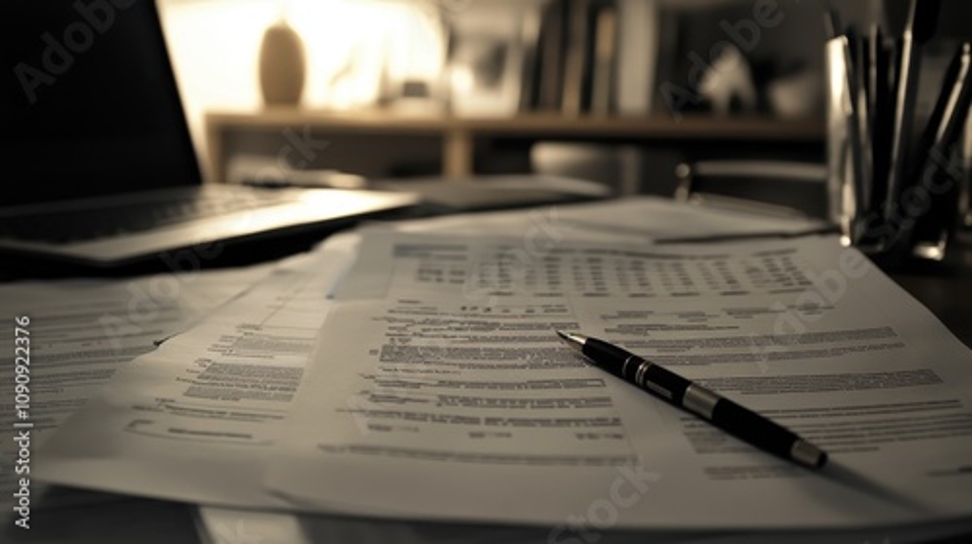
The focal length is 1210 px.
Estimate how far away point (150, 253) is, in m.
0.62
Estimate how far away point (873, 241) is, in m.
0.65
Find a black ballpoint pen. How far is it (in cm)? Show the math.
Position in the image: (698, 401)
Opposite edges: (556, 331), (825, 463)
Span in the image = sqrt((825 - 556)^2 + (463 - 331)^2) = 300 px
Actual span: about 12.0 cm
Distance = focal length * actual span / span in the image = 1210 * 12.0 / 300 = 48.4 cm
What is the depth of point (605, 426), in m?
0.48
